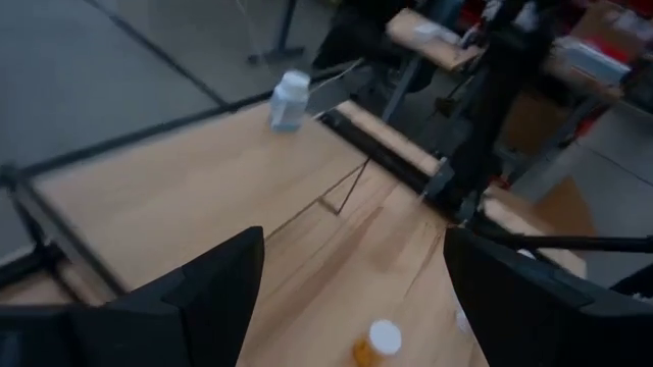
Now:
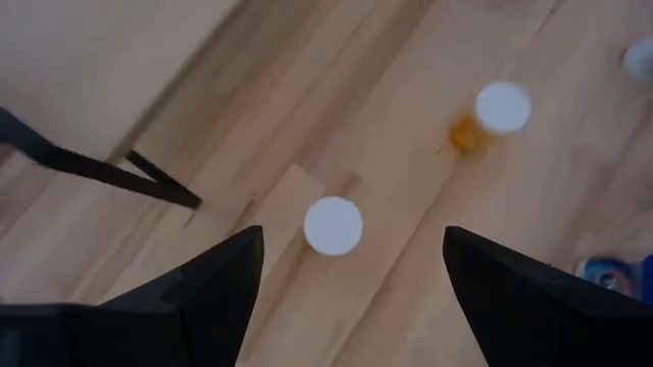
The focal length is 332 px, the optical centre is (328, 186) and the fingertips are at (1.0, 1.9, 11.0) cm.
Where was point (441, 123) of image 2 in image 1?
[346, 343]
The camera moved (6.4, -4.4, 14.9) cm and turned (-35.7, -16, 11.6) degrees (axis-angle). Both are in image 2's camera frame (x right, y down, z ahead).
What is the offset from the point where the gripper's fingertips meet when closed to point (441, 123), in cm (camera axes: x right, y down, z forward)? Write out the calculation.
Same point in image 1: (346, 343)
Lens distortion: small, but there's too little parallax to triangulate reliably
Estimated depth ≈ 33.8 cm
Right of the camera = (x - centre x) * depth / focal length = (441 - 328) * 33.8 / 332 = 11.5 cm
Down from the camera = (y - centre y) * depth / focal length = (123 - 186) * 33.8 / 332 = -6.4 cm
From the fingertips = (right, down, depth) - fingertips = (11.5, -6.4, 33.8) - (1.0, 1.9, 11.0) = (10.5, -8.3, 22.8) cm
Is that point where the fingertips would close? no
